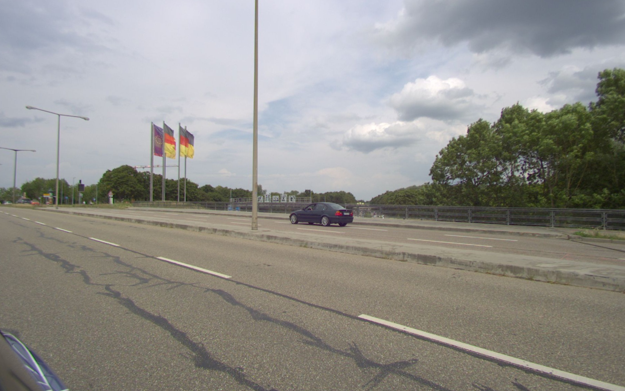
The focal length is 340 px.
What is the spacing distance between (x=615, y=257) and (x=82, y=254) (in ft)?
47.2

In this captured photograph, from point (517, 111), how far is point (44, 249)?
25622 mm

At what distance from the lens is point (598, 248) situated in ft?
39.4

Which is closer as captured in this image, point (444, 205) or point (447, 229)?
point (447, 229)

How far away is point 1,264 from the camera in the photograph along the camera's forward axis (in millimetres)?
7713

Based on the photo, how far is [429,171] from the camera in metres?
27.6

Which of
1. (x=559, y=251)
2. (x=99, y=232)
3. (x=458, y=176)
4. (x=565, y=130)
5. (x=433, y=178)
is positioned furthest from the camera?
(x=433, y=178)

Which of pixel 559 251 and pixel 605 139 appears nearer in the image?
pixel 559 251

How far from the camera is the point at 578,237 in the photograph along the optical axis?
50.1 feet

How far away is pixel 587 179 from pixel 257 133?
21.1 meters

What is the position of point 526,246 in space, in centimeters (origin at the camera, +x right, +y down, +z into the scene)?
(728, 168, 1182)

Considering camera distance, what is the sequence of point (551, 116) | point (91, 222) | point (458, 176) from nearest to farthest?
point (551, 116) → point (91, 222) → point (458, 176)

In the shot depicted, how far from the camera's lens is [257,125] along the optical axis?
12587 mm

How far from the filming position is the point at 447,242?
12.5m

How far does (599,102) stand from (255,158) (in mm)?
20384

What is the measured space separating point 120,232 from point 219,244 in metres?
6.55

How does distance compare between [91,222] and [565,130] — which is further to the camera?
[91,222]

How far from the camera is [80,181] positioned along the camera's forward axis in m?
78.0

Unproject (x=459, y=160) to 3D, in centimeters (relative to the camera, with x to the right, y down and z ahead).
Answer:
(1078, -246, 2522)

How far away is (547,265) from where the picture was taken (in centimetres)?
628

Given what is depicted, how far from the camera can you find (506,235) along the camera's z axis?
17.0 meters

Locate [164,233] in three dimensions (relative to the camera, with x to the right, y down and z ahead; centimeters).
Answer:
(-606, 153, 1386)

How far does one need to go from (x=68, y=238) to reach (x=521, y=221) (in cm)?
2531
